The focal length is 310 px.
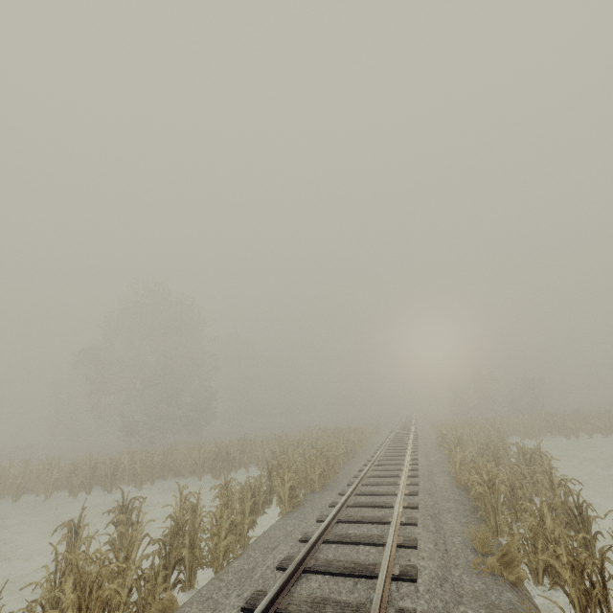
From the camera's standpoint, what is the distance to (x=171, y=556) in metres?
6.79

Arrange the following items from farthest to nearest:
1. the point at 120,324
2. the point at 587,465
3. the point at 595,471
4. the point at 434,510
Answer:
the point at 120,324 → the point at 587,465 → the point at 595,471 → the point at 434,510

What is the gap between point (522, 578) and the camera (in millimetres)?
5129

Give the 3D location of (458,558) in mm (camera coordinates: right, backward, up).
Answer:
(2912, -5879, -4841)

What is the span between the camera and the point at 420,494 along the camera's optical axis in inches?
373

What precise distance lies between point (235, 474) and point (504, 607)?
17.2m

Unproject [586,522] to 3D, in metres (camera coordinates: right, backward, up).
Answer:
(6.01, -6.58, -4.64)

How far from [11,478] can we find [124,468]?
6.42m

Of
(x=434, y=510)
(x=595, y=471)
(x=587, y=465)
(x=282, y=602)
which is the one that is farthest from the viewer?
(x=587, y=465)

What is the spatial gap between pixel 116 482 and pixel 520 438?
89.4ft

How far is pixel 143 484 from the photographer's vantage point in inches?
649

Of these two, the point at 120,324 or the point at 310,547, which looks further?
the point at 120,324

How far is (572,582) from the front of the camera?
4426 millimetres

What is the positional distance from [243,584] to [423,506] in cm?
532

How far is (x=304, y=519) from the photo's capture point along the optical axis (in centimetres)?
859

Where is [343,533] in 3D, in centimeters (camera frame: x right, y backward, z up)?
(83, -691, -513)

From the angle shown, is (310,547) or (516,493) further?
(516,493)

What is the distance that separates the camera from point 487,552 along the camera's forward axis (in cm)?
598
